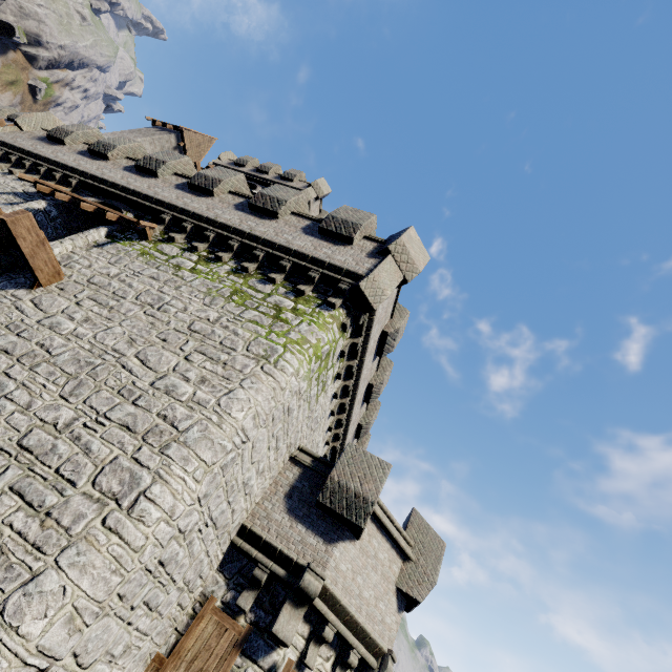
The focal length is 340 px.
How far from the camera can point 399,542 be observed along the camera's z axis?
9461mm

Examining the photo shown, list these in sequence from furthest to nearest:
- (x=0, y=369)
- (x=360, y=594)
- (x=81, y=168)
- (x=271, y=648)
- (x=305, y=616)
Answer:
1. (x=81, y=168)
2. (x=360, y=594)
3. (x=305, y=616)
4. (x=271, y=648)
5. (x=0, y=369)

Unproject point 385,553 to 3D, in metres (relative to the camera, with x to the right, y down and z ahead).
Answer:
(1.38, 6.01, 9.27)

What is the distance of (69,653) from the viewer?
4340 mm

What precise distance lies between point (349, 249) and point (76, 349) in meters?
7.70

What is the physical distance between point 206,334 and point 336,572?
6.46 metres

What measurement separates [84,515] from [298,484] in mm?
5257

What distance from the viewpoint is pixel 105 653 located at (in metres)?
5.10

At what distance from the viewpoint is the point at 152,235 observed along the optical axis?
11.2m

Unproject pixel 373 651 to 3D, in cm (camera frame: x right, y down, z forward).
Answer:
(92, 781, 831)

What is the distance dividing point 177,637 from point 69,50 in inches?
4599

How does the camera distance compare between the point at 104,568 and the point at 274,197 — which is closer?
the point at 104,568

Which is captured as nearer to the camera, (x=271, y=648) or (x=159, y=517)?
(x=159, y=517)

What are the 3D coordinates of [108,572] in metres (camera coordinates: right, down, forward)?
(-3.13, 3.26, 4.62)

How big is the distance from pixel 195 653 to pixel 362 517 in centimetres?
430

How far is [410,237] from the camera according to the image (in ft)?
36.8

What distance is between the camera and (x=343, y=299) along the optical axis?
31.2ft

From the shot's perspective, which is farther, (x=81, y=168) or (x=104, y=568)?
(x=81, y=168)

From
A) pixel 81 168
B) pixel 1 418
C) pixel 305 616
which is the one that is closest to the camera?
pixel 1 418

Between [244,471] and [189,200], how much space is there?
10.2 metres

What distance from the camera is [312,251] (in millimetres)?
10539

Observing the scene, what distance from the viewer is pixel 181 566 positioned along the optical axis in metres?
6.22

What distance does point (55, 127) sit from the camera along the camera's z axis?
16031mm
